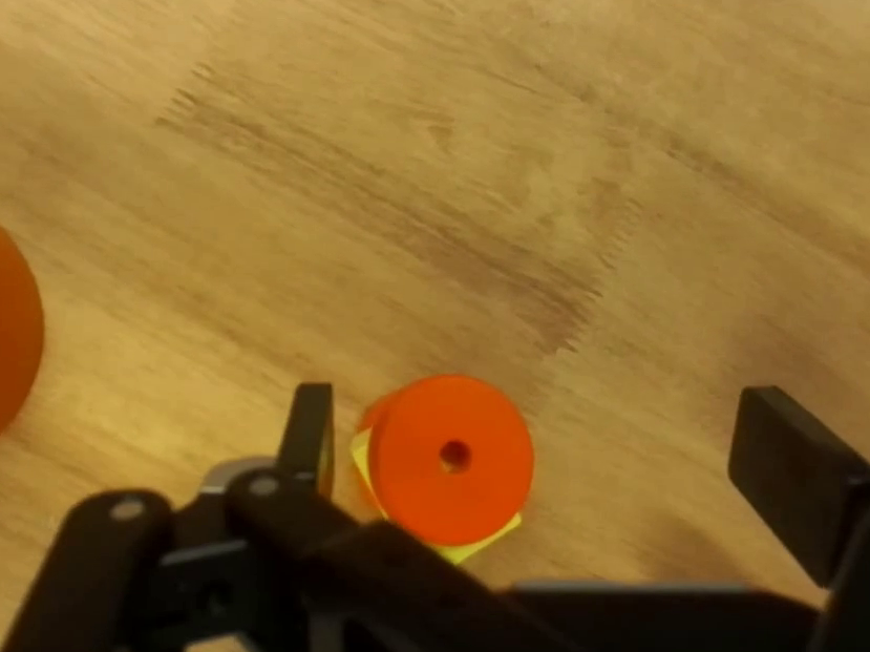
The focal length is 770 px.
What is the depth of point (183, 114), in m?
0.212
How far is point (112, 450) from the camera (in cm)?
19.8
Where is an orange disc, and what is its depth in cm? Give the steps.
Position in the image: (449, 448)
Edges: (430, 378), (471, 541)
Size in pixels = sqrt((471 - 430)^2 + (541 - 378)^2) = 168 px
Real size ≈ 3.6 cm
Distance from the camera = focal length * real size / size in pixels = 770 * 3.6 / 168 = 16.5 cm
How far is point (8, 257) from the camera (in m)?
0.188
